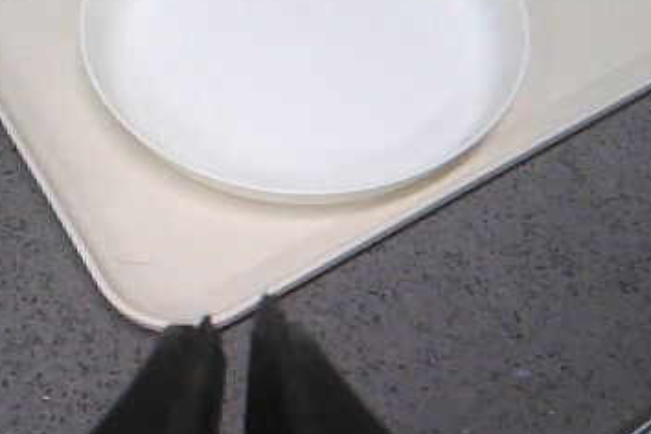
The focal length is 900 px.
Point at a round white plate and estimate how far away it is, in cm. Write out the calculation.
Pixel: (304, 37)
Edge pixels: (81, 38), (526, 38)
Apparent span = 526 - 81 = 445 px
True span ≈ 18.1 cm
Distance = focal length × true span / apparent span = 900 × 18.1 / 445 = 36.6 cm
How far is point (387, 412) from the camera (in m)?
0.294
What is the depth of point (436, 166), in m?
0.332
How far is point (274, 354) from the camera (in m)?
0.107
